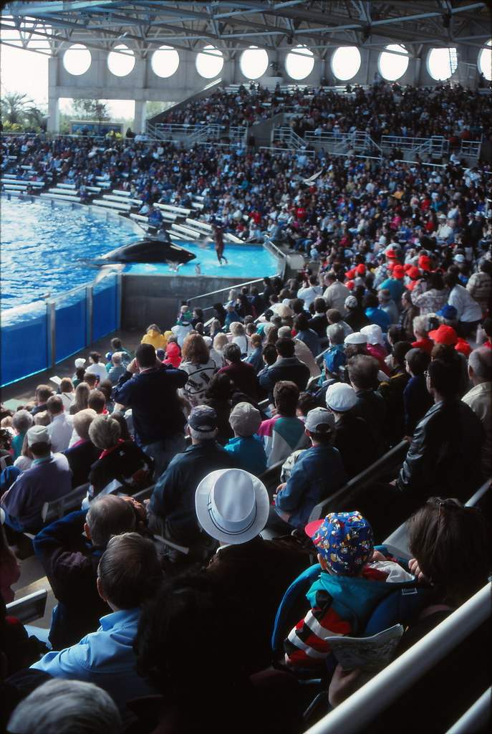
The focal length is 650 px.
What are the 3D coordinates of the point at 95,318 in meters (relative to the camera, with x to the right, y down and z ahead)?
(-2.93, -0.94, 12.71)

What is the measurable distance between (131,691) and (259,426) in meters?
2.20

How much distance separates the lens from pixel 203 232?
2203 centimetres

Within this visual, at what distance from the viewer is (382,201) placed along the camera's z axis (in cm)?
1797

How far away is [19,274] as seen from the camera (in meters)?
17.1

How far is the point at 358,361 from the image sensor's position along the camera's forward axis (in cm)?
397

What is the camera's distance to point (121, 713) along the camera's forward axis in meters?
1.84

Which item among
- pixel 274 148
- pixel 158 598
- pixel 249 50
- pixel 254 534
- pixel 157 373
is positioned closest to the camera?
pixel 158 598

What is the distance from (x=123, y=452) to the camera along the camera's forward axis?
3.81 m

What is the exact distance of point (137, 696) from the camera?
1.91 m

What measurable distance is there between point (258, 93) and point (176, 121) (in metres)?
4.41

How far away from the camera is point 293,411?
4.13 m

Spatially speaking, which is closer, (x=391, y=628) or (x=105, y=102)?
(x=391, y=628)

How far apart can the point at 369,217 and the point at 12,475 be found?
563 inches

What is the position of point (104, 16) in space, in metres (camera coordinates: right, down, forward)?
(-5.56, -13.74, 25.55)

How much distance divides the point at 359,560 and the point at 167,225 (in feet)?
74.2

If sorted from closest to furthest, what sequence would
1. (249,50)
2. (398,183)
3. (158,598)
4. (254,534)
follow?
(158,598), (254,534), (398,183), (249,50)

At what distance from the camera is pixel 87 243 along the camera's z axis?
21.0m

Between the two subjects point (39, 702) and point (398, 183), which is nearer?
point (39, 702)

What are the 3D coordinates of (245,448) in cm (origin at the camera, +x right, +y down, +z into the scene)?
(0, 46, 371)

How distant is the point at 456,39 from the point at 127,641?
26723 mm

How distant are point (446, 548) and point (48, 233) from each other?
22.5 meters

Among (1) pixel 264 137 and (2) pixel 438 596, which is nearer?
(2) pixel 438 596
